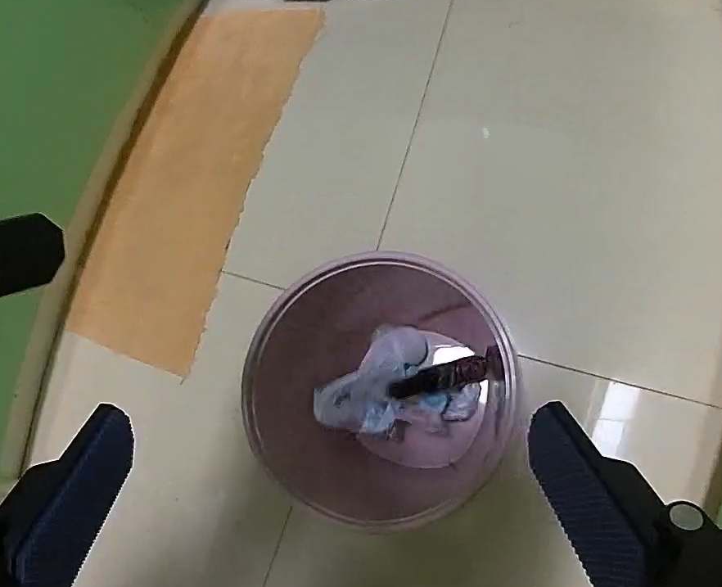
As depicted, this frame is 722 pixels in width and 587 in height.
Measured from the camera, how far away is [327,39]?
27.78 inches

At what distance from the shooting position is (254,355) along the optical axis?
38.1cm

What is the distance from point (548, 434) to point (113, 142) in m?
0.813

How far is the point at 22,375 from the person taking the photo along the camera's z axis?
0.655 m

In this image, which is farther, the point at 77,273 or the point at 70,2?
the point at 77,273

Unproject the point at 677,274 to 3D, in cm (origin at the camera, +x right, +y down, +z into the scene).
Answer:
(36.5, -1.9, 49.7)

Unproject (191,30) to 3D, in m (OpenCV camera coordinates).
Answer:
(-0.308, -0.483, 0.796)

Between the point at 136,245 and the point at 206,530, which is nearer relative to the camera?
the point at 206,530

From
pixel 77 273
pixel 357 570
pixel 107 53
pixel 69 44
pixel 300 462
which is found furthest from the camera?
pixel 77 273

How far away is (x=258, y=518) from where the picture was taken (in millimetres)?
570

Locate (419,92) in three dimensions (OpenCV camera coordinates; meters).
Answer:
(0.081, -0.271, 0.639)

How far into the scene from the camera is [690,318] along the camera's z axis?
1.585 feet

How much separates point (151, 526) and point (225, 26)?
32.25 inches

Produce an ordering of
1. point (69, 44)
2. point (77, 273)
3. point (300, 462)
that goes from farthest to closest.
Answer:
point (77, 273) > point (69, 44) > point (300, 462)

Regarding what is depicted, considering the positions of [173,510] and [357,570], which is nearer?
[357,570]

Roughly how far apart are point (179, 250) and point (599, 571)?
27.22 inches

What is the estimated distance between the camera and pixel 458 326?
0.459m

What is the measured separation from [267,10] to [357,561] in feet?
2.773

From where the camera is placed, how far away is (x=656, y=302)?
0.500 metres

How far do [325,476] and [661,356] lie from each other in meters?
0.381

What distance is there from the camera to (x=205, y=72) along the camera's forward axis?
0.756m

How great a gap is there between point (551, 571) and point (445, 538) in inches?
5.04

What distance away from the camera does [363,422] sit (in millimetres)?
497
